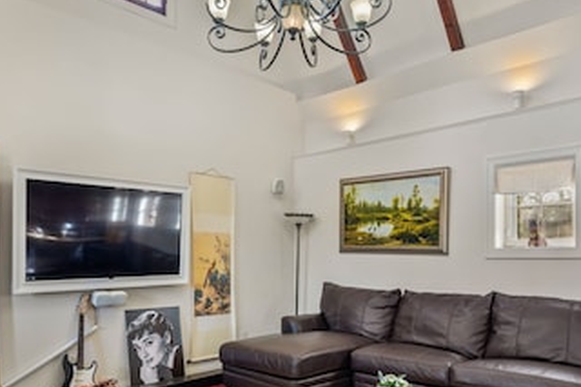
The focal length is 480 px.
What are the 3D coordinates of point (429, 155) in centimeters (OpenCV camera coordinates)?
(134, -33, 488)

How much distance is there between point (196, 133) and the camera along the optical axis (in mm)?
4876

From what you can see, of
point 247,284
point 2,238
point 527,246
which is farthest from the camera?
point 247,284

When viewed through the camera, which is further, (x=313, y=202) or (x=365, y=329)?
(x=313, y=202)

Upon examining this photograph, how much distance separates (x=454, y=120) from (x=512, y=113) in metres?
0.55

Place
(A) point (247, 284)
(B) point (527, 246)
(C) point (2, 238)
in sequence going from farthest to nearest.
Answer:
(A) point (247, 284)
(B) point (527, 246)
(C) point (2, 238)

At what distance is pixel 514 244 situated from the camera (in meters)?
4.33

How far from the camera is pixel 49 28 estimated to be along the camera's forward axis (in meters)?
3.96

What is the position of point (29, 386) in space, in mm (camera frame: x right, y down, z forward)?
(-2029, 1502, 3482)

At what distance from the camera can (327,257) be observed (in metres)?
5.49

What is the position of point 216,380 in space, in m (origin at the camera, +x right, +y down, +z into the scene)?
(-0.69, 1.76, 4.27)

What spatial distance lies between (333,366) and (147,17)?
3.50m

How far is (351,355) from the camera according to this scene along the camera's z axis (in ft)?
12.9

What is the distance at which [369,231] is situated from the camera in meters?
5.17

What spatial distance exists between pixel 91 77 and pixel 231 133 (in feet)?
4.97

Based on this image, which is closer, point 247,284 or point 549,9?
point 549,9

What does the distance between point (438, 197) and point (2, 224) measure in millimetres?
3783

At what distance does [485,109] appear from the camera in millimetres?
4674

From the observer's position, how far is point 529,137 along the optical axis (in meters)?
4.31

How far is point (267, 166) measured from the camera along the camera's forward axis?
5.55 m

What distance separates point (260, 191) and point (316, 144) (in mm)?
963

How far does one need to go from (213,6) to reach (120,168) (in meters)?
1.70

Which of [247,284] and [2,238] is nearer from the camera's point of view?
[2,238]
